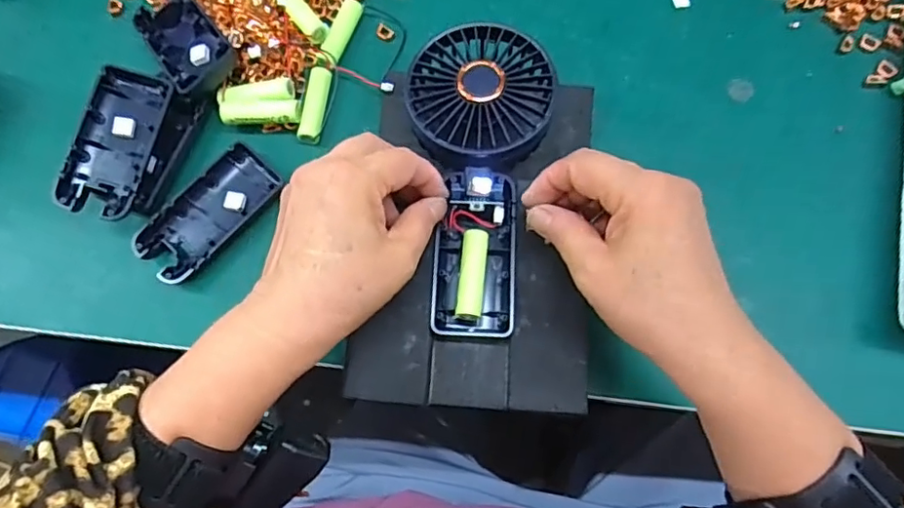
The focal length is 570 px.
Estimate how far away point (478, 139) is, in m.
0.317
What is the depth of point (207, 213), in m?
0.351
